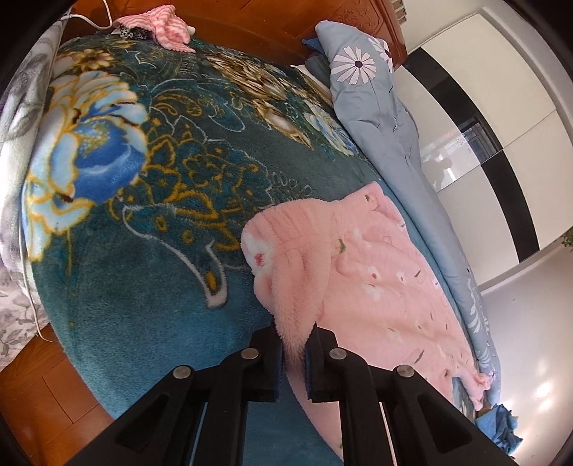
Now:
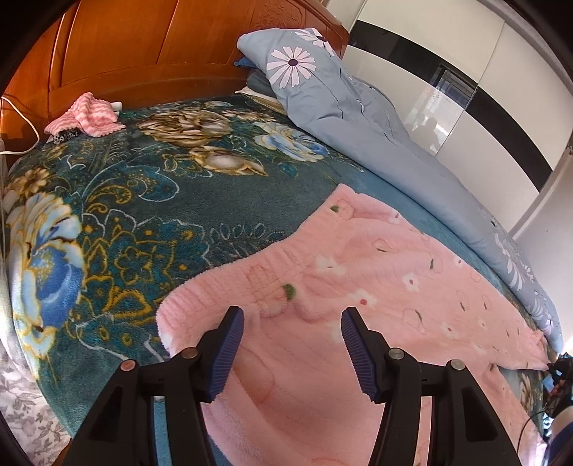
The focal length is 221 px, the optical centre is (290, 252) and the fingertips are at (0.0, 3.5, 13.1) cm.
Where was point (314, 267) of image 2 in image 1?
[352, 234]
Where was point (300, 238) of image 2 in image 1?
[349, 208]
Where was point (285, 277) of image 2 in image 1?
[340, 233]
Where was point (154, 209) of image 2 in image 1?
[223, 133]
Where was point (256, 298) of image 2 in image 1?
[331, 240]
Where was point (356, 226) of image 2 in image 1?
[378, 218]
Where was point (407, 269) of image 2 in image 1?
[402, 267]
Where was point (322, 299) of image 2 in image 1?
[351, 260]
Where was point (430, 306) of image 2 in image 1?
[411, 302]
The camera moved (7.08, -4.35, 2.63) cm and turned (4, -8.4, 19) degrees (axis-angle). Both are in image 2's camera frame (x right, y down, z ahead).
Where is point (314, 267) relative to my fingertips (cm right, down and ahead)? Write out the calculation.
In image 1: (352, 234)
Lens distortion: small
With the camera's turn undone = (352, 234) rotated by (-4, 8.4, -19) degrees = (380, 223)
Disparity in x = 380 - 314 = 66 px
Pixels from centre = 380 - 290 = 90 px
Depth = (focal length * move right - pixels from centre * move ahead) / disparity = (221 * 7.08 - 90 * 2.63) / 66 = (1564.68 - 236.7) / 66 = 1327.98 / 66 = 20.1 cm
Right of the camera = (x - centre x) * depth / focal length = (314 - 290) * 20.1 / 221 = 2.2 cm
Down from the camera = (y - centre y) * depth / focal length = (267 - 252) * 20.1 / 221 = 1.4 cm
From the fingertips = (right, down, depth) - fingertips = (2.2, 1.4, 20.1) - (0.0, 3.5, 13.1) = (2.2, -2.1, 7.0) cm
Is that point where the fingertips would close? no
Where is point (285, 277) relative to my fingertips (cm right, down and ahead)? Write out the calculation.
In image 1: (340, 233)
Lens distortion: small
With the camera's turn undone = (340, 233) rotated by (-4, 8.4, -19) degrees = (368, 226)
Disparity in x = 368 - 285 = 83 px
Pixels from centre = 368 - 290 = 78 px
Depth = (focal length * move right - pixels from centre * move ahead) / disparity = (221 * 7.08 - 78 * 2.63) / 83 = (1564.68 - 205.14) / 83 = 1359.54 / 83 = 16.4 cm
Right of the camera = (x - centre x) * depth / focal length = (285 - 290) * 16.4 / 221 = -0.4 cm
Down from the camera = (y - centre y) * depth / focal length = (277 - 252) * 16.4 / 221 = 1.9 cm
From the fingertips = (right, down, depth) - fingertips = (-0.4, 1.9, 16.4) - (0.0, 3.5, 13.1) = (-0.4, -1.6, 3.3) cm
Is that point where the fingertips would close? no
